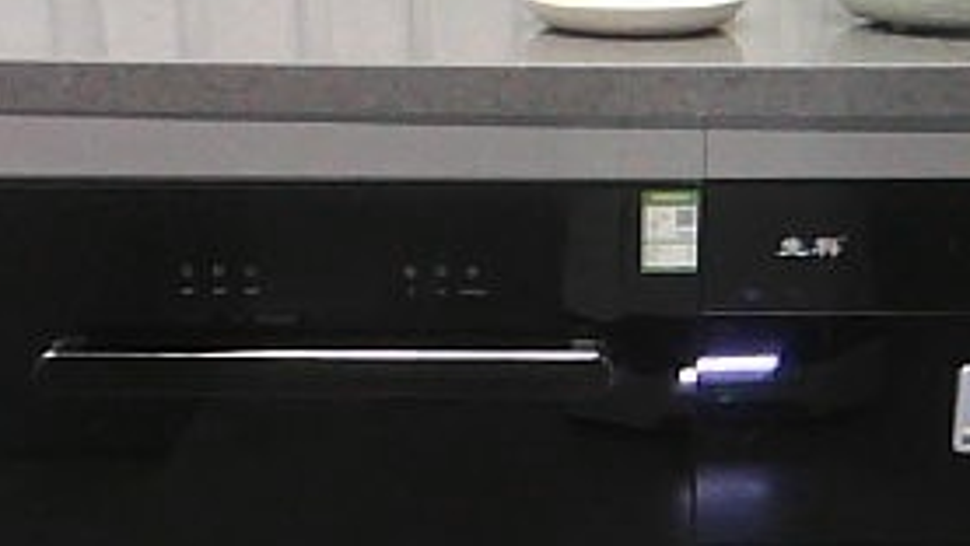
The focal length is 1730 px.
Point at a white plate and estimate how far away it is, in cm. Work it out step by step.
Position in the image: (579, 5)
Endpoints: (530, 8), (737, 8)
Size in pixels = 737 - 530 = 207 px
Actual size ≈ 17.1 cm
Depth = focal length × actual size / size in pixels = 1730 × 17.1 / 207 = 142.9 cm
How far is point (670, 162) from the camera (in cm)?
132.8
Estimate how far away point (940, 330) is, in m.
1.375
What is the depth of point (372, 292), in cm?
136.1
